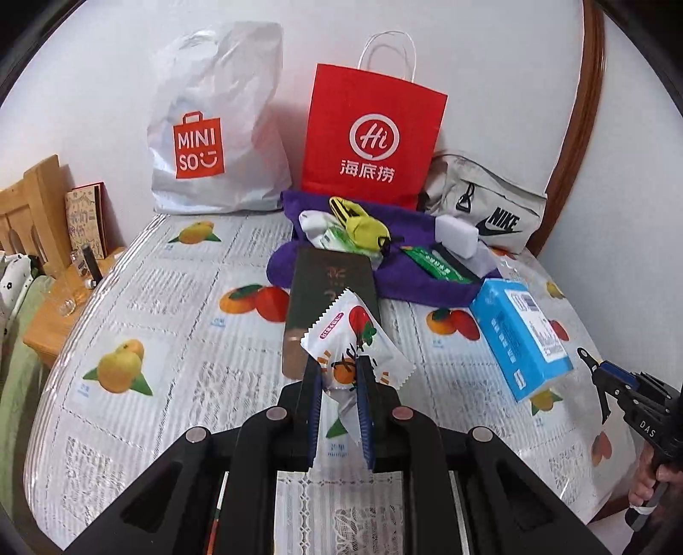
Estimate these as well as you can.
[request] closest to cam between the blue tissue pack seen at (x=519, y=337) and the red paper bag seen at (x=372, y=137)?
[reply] The blue tissue pack is closest.
